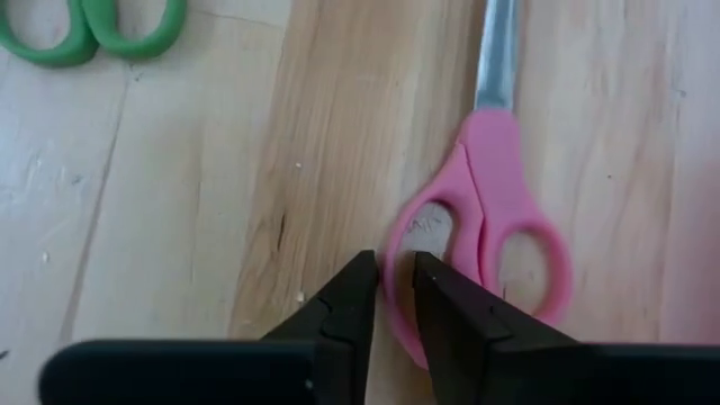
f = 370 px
Q1. How far are the tips of the gripper jaws from the pink-handled scissors at [478, 187]? Tell me briefly.
A1. From the fingertips, the distance to the pink-handled scissors at [478, 187] comes to 1.4 in.

Q2. How far are the tips of the gripper jaws from the green scissors at [93, 33]? Tell me briefly.
A2. From the fingertips, the distance to the green scissors at [93, 33] comes to 3.8 in.

